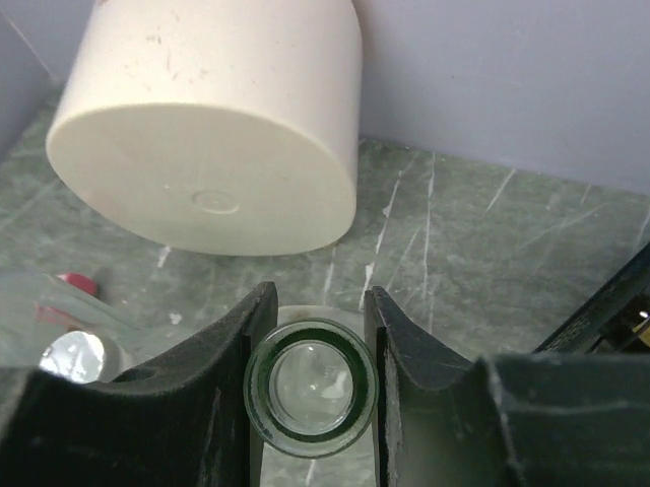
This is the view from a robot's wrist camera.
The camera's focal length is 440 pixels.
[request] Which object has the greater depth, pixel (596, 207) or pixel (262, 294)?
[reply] Pixel (596, 207)
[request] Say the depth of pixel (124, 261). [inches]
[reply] Approx. 19.6in
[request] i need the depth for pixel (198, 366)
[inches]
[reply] Approx. 3.1in
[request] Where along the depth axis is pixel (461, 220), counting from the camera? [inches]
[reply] Approx. 18.6in
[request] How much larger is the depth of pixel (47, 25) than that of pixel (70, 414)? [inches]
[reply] Approx. 20.4in
